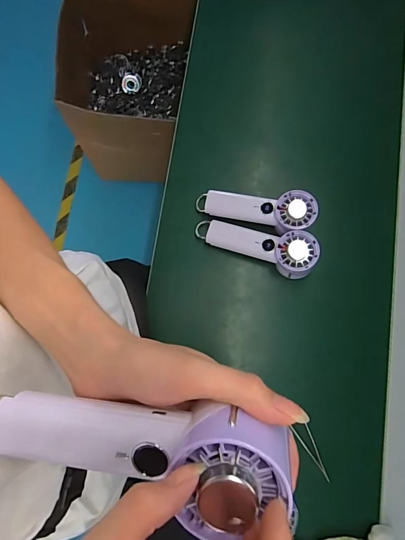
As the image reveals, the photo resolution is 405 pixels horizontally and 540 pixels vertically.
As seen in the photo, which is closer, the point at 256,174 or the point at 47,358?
the point at 47,358

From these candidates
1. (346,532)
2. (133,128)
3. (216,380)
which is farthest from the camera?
(133,128)

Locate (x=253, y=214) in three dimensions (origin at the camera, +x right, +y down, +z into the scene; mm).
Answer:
(81, -89, 583)

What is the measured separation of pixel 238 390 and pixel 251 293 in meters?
0.404

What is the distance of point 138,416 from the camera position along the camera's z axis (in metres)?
0.206

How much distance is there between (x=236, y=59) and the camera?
64.9 cm

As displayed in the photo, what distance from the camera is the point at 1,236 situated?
10.32 inches

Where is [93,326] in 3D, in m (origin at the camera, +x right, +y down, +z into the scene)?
(-0.068, 0.036, 0.228)

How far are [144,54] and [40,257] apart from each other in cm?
124.7

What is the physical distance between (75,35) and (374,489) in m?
1.413

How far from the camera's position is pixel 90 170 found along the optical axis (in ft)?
4.647

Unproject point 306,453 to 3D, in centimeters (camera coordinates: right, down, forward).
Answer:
(15.5, 27.4, 54.5)

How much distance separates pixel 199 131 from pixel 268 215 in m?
0.205

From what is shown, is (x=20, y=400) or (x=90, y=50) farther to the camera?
(x=90, y=50)

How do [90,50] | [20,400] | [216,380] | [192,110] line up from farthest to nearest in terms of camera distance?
[90,50] → [192,110] → [20,400] → [216,380]

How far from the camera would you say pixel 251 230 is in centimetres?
57.9

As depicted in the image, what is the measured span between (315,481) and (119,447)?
1.481ft

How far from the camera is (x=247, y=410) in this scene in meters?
0.189

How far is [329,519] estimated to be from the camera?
1.751ft

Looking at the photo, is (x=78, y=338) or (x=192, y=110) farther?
(x=192, y=110)

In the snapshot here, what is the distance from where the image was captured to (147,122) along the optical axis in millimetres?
942

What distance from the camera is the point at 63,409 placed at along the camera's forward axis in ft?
0.700

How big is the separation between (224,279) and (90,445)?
0.407 metres
